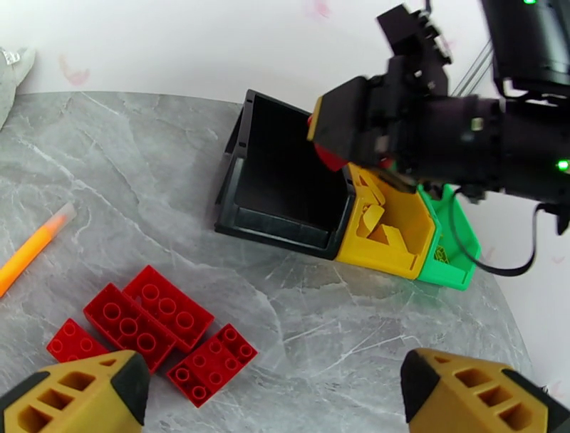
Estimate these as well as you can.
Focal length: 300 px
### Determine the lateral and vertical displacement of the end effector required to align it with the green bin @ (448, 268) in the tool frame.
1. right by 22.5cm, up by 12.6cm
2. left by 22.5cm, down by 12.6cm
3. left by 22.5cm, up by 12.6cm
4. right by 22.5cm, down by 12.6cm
4

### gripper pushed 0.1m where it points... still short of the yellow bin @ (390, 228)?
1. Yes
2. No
1

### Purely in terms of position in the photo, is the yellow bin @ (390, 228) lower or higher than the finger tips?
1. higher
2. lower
1

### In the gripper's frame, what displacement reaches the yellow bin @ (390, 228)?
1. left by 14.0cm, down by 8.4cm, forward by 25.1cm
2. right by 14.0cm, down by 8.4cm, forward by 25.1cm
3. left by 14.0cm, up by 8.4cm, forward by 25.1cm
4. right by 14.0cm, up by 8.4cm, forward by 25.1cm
2

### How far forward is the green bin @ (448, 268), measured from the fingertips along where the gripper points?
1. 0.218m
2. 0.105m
1

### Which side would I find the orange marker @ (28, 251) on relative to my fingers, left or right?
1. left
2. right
1

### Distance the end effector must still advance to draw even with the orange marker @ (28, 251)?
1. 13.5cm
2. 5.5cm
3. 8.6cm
3

